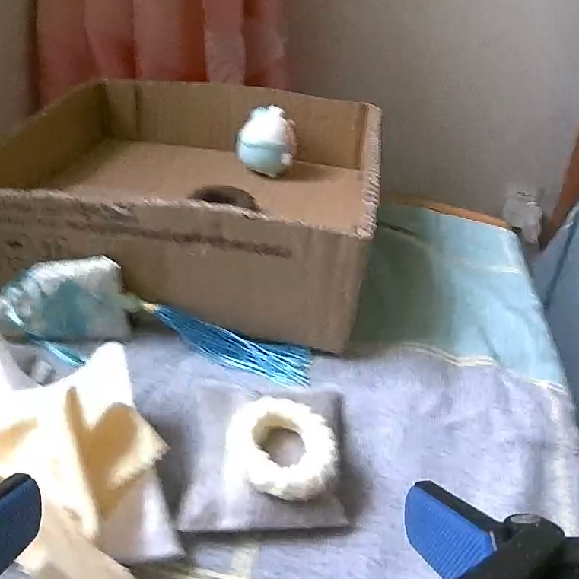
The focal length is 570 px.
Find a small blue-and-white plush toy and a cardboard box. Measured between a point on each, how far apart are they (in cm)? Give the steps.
Small blue-and-white plush toy: pixel (267, 136), depth ≈ 41.9 cm
Cardboard box: pixel (98, 174), depth ≈ 44.0 cm
Gap across the image ≈ 13.8 cm
Depth gap = 44.0 − 41.9 = 2.1 cm
Total distance = √(gap across the image² + depth gap²) = √(13.8² + 2.1²) = 14.0 cm
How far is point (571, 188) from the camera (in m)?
0.91
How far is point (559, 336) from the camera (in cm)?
87.7
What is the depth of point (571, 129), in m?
0.95
